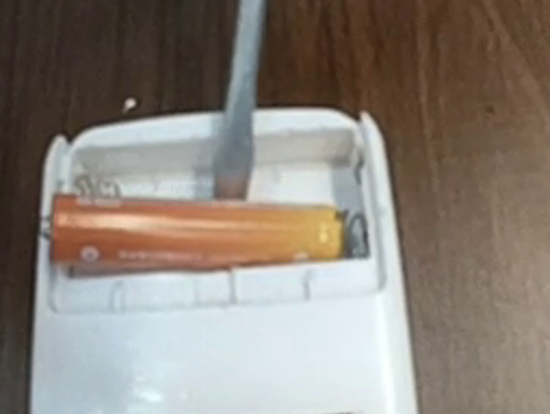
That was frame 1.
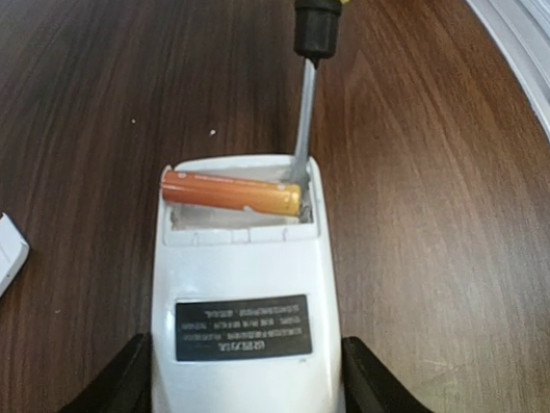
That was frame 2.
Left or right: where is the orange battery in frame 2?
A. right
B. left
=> B
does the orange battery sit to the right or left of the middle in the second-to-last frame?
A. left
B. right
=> A
